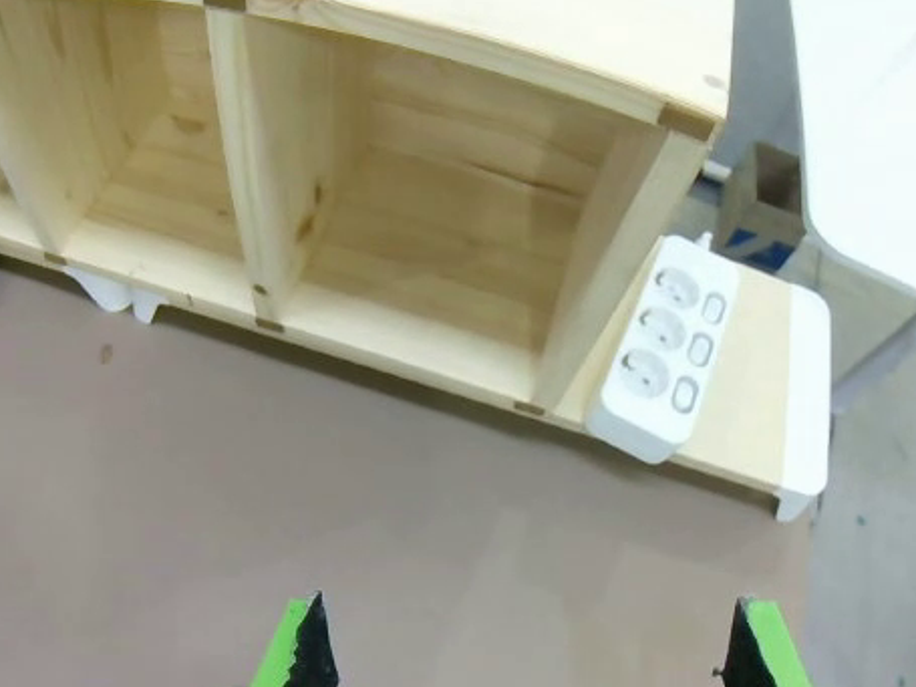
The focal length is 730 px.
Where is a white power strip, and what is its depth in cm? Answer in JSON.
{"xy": [645, 411], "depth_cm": 48.3}
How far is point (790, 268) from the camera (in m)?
1.980
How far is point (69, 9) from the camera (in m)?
0.363
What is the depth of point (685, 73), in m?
0.259
